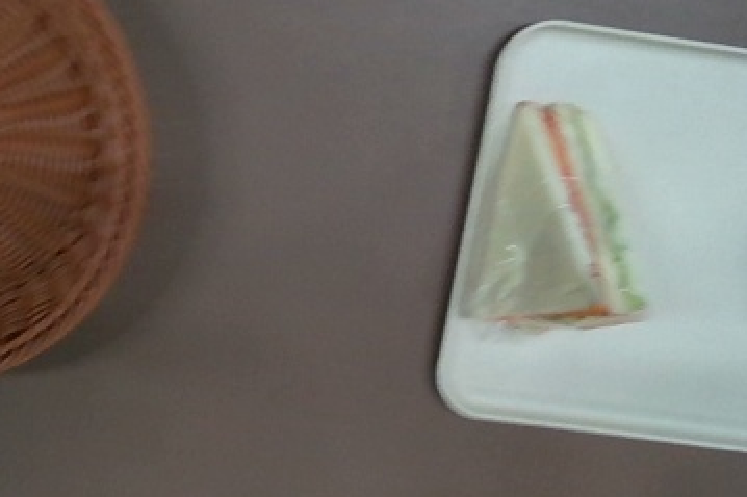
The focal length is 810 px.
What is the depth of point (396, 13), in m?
0.504
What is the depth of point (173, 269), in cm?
54.0
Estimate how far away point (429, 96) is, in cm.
51.5
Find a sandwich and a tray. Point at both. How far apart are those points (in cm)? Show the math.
Sandwich: at (552, 252), depth ≈ 53.3 cm
Tray: at (733, 140), depth ≈ 51.8 cm
Difference across the image ≈ 13.3 cm
Depth difference = 53.3 − 51.8 = 1.5 cm
Total distance = √(difference across the image² + depth difference²) = √(13.3² + 1.5²) = 13.4 cm
